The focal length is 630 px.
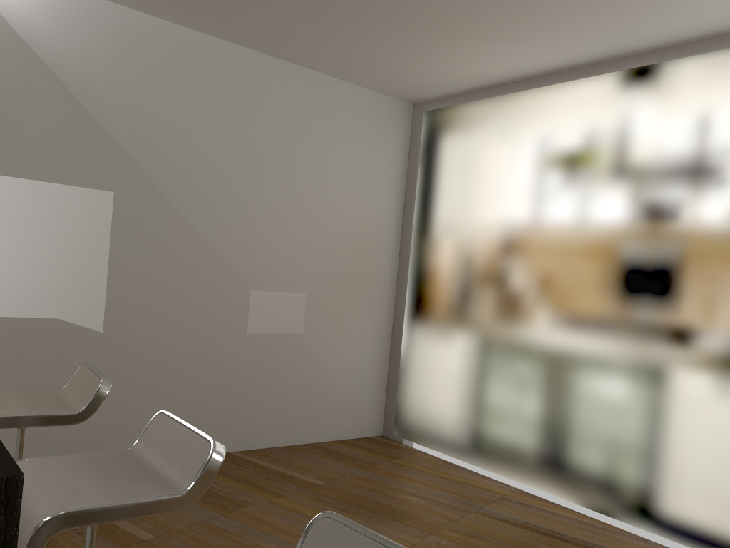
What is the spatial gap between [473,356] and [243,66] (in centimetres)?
256

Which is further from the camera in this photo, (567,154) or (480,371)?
(480,371)

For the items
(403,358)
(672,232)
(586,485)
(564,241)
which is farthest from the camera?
(403,358)

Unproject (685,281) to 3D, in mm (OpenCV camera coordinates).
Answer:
(1725, 40, 3404)

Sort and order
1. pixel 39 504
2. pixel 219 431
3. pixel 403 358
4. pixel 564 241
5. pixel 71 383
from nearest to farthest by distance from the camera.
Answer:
pixel 39 504
pixel 71 383
pixel 564 241
pixel 219 431
pixel 403 358

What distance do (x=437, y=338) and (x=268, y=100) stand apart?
2.13 metres

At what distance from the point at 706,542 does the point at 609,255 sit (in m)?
1.59

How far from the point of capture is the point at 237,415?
172 inches

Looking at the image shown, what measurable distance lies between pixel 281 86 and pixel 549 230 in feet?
6.87

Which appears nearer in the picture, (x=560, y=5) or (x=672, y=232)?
(x=560, y=5)

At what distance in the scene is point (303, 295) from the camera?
15.3 feet

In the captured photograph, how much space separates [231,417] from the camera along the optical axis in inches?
171

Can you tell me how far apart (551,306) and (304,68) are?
2402mm

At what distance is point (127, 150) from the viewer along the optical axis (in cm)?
381

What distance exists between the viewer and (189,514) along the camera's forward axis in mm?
3211

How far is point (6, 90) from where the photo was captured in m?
3.40

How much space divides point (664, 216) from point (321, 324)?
2461mm

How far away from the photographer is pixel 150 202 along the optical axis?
3.92m

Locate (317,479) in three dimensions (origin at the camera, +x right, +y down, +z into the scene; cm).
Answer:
(-30, 128, 395)

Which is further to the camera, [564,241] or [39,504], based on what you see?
[564,241]

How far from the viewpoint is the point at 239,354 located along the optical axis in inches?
172

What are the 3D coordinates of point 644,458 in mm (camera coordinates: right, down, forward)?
(1546, 1021, 3503)

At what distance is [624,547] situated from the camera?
332 cm
